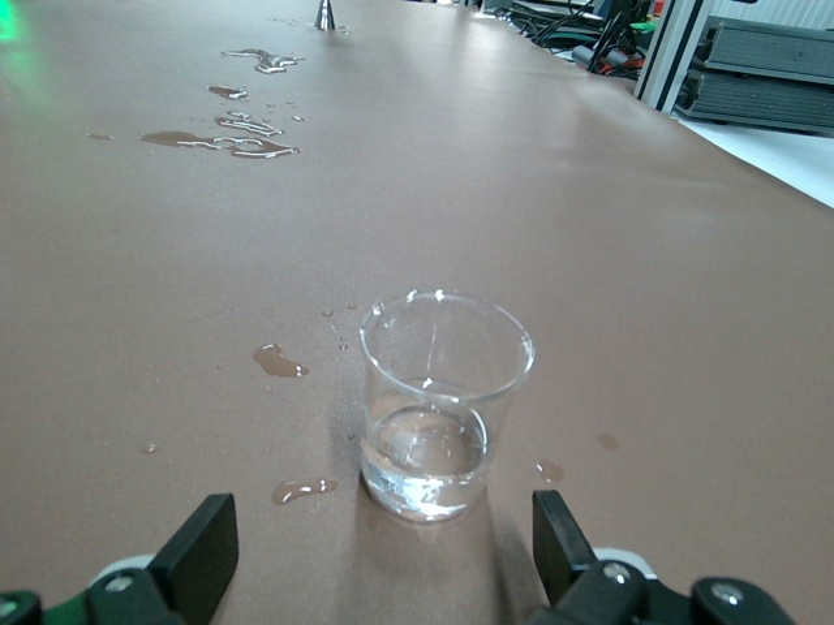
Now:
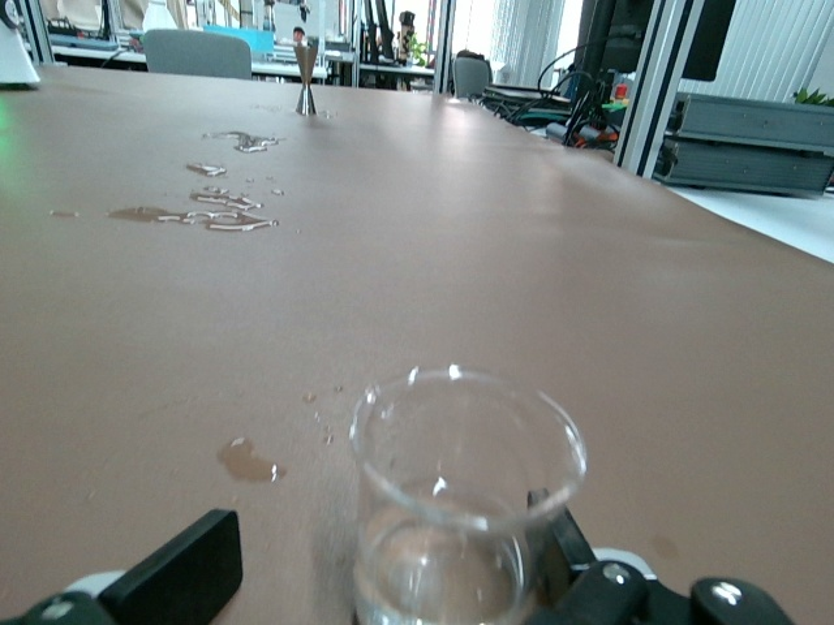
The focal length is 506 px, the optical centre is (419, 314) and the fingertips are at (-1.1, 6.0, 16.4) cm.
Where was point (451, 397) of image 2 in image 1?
[438, 315]
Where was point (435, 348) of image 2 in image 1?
[438, 274]
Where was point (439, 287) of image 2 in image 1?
[447, 218]
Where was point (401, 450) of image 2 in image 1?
[399, 356]
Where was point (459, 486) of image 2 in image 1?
[442, 383]
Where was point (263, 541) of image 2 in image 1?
[292, 420]
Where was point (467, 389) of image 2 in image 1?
[450, 309]
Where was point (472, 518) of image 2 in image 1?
[447, 397]
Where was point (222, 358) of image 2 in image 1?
[253, 277]
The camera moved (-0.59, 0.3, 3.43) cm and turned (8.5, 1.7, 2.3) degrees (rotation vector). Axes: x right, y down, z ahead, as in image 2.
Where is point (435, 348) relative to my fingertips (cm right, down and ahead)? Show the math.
In image 1: (438, 274)
Lens distortion: small
With the camera's turn undone = (438, 274) rotated by (-8.5, -1.7, -2.3) degrees = (423, 349)
Parallax in x = 423 - 435 = -12 px
Pixels from centre = 423 - 419 = 4 px
Depth = (focal length * move right - pixels from centre * move ahead) / parallax = (506 * (-0.59) - 4 * 3.43) / (-12) = (-298.54 - 13.72) / (-12) = -312.26 / (-12) = 26.0 cm
Right of the camera = (x - centre x) * depth / focal length = (435 - 419) * 26.0 / 506 = 0.8 cm
Down from the camera = (y - centre y) * depth / focal length = (348 - 314) * 26.0 / 506 = 1.7 cm
From the fingertips = (right, down, depth) - fingertips = (0.8, 1.7, 26.0) - (-1.1, 6.0, 16.4) = (1.9, -4.3, 9.6) cm
Between the fingers? no
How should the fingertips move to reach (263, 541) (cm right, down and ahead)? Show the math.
In image 1: (292, 420)
Lens distortion: small
With the camera's turn undone = (292, 420) rotated by (-8.5, -1.7, -2.3) degrees = (276, 508)
Parallax in y = 508 - 541 = -33 px
Pixels from centre = 508 - 314 = 194 px
Depth = (focal length * move down - pixels from centre * move ahead) / parallax = (506 * 0.3 - 194 * 3.43) / (-33) = (151.8 - 665.42) / (-33) = -513.62 / (-33) = 15.6 cm
Right of the camera = (x - centre x) * depth / focal length = (263 - 419) * 15.6 / 506 = -4.8 cm
Down from the camera = (y - centre y) * depth / focal length = (541 - 314) * 15.6 / 506 = 7.0 cm
From the fingertips = (right, down, depth) - fingertips = (-4.8, 7.0, 15.6) - (-1.1, 6.0, 16.4) = (-3.7, 1.0, -0.8) cm
Between the fingers? maybe
